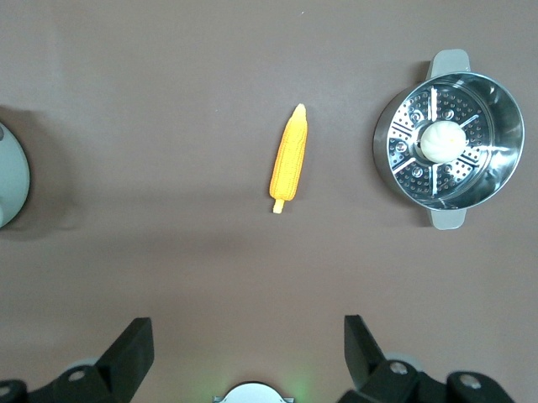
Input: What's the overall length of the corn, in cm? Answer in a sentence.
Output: The estimated length of the corn is 21 cm.
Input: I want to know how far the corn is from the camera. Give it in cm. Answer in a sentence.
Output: The estimated depth of the corn from the camera is 60 cm.
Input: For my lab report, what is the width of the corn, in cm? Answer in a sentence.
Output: From the image, the width of the corn is estimated at 5 cm.
